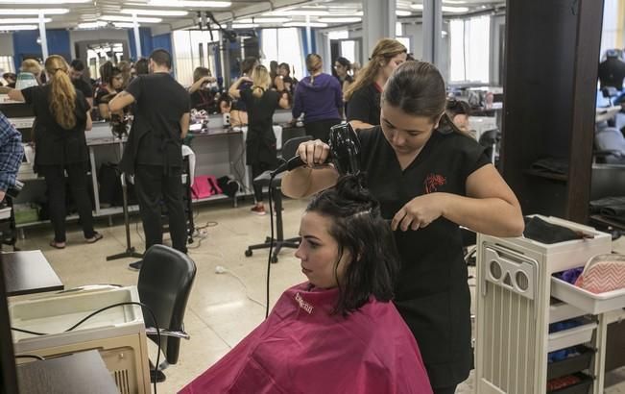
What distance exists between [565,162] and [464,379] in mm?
1340

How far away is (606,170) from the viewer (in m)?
2.65

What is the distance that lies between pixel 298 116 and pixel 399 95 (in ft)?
14.7

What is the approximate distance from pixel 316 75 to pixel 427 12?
127cm

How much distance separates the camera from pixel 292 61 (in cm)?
1378

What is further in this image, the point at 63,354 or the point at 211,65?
the point at 211,65

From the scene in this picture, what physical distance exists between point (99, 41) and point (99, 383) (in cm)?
1271

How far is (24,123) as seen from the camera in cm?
514

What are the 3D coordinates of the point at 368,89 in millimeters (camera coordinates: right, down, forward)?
(267, -513, 2889)

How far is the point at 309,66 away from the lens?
545 cm

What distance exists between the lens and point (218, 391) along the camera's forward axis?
55.6 inches

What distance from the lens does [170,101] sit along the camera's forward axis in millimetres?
3900

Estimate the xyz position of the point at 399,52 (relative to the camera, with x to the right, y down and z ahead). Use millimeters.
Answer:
(407, -674, 2811)

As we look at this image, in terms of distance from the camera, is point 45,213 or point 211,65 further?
point 211,65

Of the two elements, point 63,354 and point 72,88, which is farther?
point 72,88

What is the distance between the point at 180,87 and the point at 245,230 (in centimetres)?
161

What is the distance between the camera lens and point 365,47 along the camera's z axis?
5.97m

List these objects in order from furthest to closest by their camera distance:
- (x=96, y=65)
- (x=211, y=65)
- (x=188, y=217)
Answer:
(x=96, y=65), (x=211, y=65), (x=188, y=217)

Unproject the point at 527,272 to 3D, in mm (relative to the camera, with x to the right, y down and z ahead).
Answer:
(721, 253, 2020)

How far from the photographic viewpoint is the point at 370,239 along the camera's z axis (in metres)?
1.24

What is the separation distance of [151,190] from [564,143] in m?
2.62

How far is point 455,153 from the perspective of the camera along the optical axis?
51.6 inches

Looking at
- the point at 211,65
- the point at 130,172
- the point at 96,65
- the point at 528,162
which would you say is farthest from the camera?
the point at 96,65
